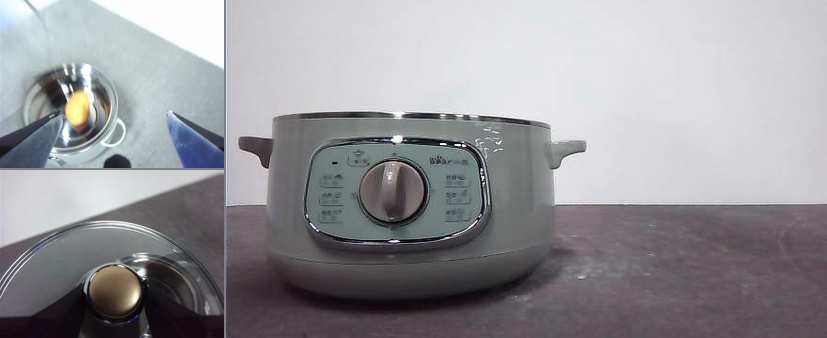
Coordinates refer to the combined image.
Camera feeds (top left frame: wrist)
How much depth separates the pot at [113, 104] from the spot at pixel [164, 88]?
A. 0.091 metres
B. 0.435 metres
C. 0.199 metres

C. 0.199 metres

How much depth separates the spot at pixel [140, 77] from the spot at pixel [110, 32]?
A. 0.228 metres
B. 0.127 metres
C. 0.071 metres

B. 0.127 metres

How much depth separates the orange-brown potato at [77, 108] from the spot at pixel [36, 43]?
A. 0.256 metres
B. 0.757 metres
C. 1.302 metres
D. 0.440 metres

A. 0.256 metres

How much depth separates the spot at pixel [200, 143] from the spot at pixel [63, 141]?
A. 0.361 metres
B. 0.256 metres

A. 0.361 metres

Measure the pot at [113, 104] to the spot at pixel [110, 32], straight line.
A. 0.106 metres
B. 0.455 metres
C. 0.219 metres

B. 0.455 metres

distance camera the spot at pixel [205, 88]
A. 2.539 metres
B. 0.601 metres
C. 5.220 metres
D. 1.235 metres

B. 0.601 metres

